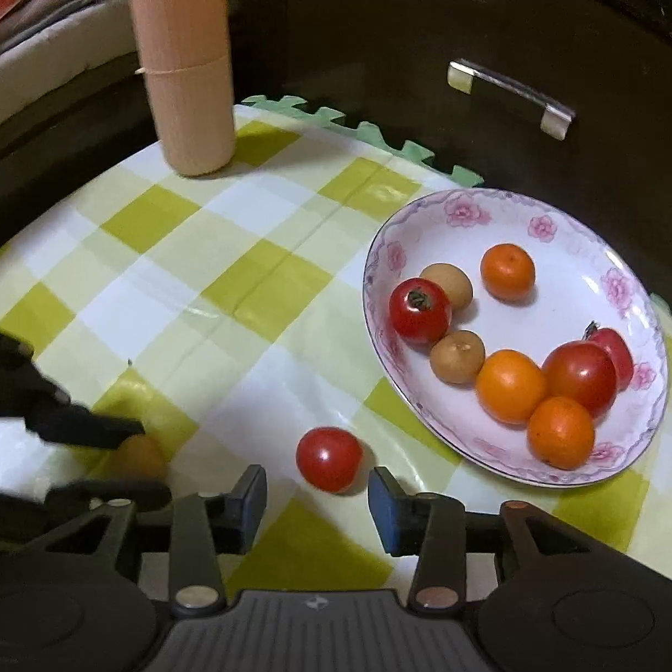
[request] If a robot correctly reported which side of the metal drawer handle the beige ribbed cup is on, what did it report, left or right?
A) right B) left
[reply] B) left
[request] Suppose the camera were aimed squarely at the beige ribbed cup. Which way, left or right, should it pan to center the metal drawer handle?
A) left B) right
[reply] B) right
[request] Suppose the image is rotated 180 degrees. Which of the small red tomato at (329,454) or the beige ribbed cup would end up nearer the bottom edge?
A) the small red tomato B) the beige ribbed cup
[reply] B) the beige ribbed cup
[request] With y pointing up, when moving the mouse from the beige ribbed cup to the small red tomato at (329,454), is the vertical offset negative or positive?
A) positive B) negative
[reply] B) negative
